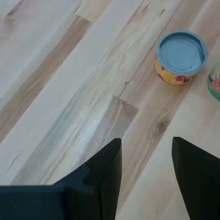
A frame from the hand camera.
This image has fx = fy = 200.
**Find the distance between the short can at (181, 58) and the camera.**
Looks like 247 mm.

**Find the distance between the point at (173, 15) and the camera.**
Looks like 300 mm.

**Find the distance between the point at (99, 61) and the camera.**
Looks like 291 mm.

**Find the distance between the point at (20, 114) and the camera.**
Looks like 281 mm.

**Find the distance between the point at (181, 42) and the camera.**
Looks like 253 mm.

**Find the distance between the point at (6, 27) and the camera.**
Looks like 328 mm.

